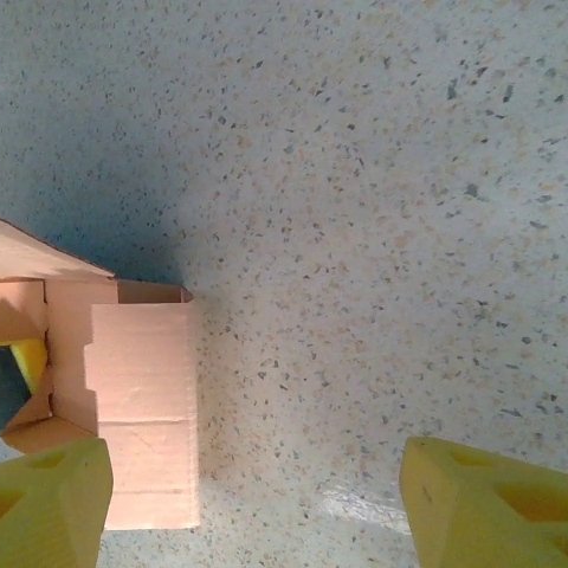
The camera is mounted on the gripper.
Along the gripper's pointing direction, would the box near [118, 383] lie beyond a 20 cm advance?
no
The box near [118, 383] sideways from the fingers: how far? (in centimetres) A rough figure will do.
left: 5 cm
